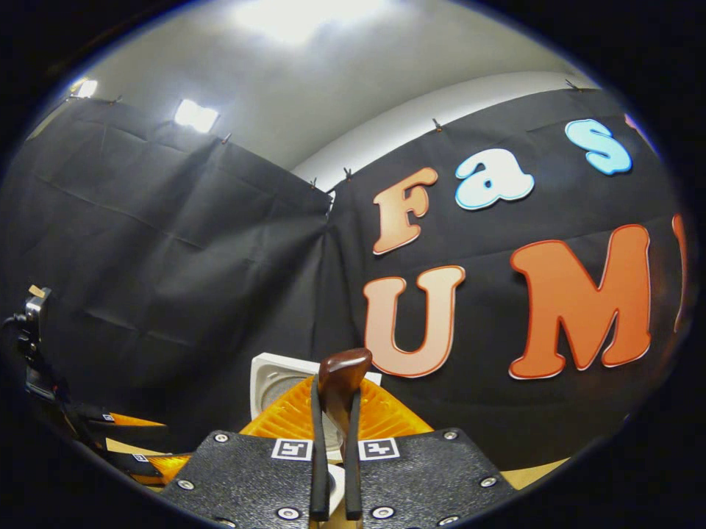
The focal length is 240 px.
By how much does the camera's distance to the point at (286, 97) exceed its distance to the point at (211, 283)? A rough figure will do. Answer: 51cm
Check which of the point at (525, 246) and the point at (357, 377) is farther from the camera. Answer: the point at (525, 246)
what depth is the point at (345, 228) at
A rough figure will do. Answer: 97cm
